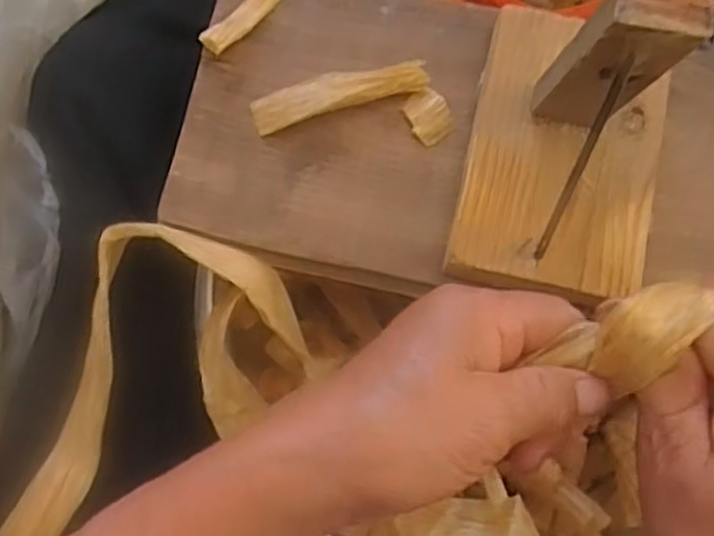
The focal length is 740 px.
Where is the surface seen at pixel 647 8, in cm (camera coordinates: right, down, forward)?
(10.1, -9.0, 26.3)

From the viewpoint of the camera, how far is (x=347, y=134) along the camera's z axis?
0.375 m

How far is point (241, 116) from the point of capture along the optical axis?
1.227ft

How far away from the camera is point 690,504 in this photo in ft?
0.777

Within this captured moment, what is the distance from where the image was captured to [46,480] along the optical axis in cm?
33.0

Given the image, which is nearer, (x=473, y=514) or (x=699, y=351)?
(x=699, y=351)

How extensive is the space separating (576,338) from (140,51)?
0.940ft

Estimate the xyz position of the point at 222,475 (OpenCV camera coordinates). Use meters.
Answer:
(-0.042, 0.064, 0.226)

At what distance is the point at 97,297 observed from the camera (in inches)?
13.62

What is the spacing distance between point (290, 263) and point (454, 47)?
0.144 meters

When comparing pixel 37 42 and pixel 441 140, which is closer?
pixel 441 140

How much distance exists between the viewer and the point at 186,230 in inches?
13.77

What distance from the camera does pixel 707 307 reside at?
9.65 inches

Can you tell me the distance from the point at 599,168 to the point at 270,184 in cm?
15.9

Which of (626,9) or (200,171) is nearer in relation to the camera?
(626,9)

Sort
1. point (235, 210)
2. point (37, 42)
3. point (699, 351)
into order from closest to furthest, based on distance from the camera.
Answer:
point (699, 351) → point (235, 210) → point (37, 42)

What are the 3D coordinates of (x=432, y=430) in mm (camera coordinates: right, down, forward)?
(23, 49, 224)

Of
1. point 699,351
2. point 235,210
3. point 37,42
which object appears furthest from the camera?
point 37,42

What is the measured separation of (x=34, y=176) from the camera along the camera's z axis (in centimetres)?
37.6

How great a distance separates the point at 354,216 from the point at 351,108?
0.056 metres

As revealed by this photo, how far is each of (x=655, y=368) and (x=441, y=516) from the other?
15.6 centimetres

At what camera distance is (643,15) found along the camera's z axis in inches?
10.37

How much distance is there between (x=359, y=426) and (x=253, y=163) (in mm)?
184
